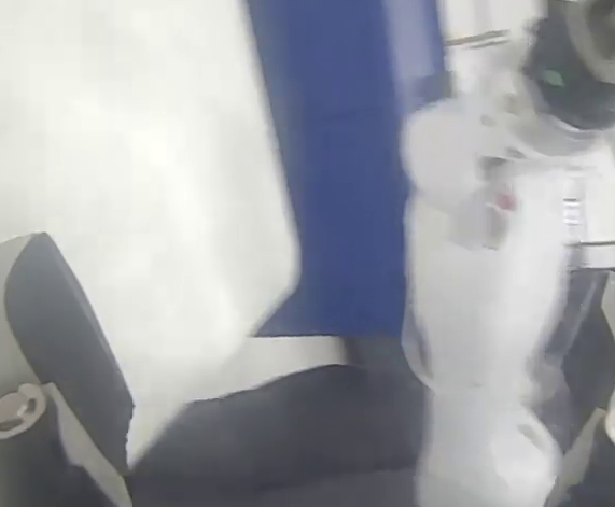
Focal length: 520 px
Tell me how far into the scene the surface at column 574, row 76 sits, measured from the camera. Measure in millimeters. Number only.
230
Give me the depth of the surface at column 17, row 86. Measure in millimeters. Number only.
309
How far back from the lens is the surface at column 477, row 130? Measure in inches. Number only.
11.7
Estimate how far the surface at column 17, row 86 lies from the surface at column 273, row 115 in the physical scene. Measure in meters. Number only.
0.382
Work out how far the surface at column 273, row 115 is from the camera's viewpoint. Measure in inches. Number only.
26.0
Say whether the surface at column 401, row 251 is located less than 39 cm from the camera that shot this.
no
